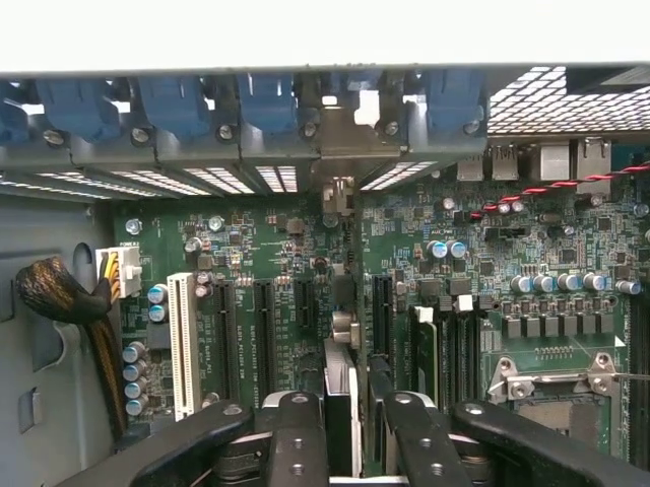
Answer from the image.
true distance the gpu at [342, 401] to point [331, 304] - 88 mm
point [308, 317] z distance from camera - 198 mm
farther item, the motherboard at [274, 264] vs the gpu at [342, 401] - The motherboard
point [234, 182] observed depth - 147 mm
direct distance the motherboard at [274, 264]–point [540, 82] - 141 mm
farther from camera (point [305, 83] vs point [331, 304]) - Point [331, 304]
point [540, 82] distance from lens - 111 mm
